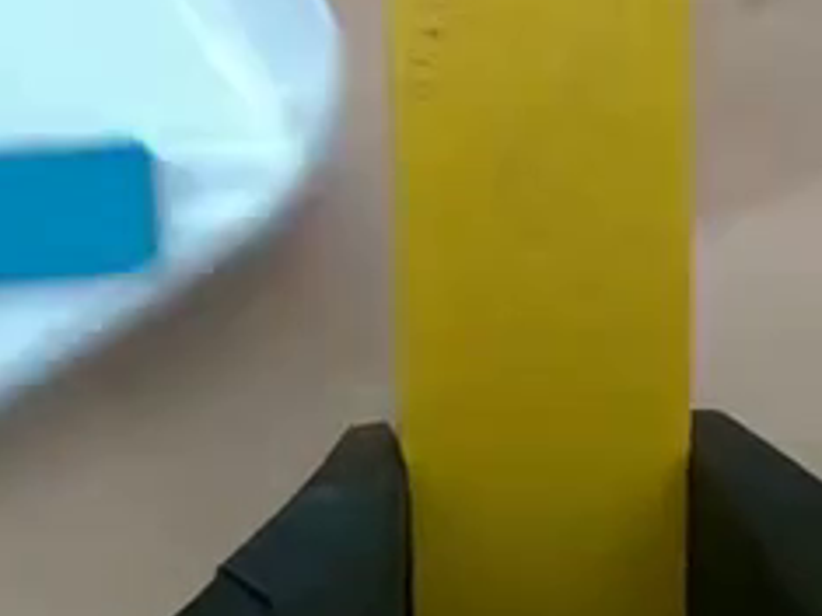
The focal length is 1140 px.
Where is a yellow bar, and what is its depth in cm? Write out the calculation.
Pixel: (540, 29)
Opposite edges: (401, 377), (687, 372)
Span in the image = √((687 - 401)² + (377 - 372)²) = 286 px
Actual span ≈ 2.4 cm
Distance = focal length × actual span / span in the image = 1140 × 2.4 / 286 = 9.6 cm
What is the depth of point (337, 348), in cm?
22.3
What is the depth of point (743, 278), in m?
0.22
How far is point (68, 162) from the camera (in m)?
0.20
